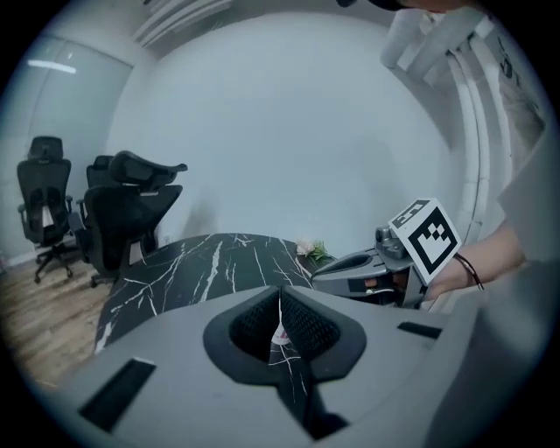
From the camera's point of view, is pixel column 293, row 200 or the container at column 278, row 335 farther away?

pixel column 293, row 200

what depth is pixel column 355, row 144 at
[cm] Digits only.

57.9

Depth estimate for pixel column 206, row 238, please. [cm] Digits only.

53.1

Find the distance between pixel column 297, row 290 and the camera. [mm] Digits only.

94

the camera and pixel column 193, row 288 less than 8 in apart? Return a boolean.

false

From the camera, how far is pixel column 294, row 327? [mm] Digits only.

84

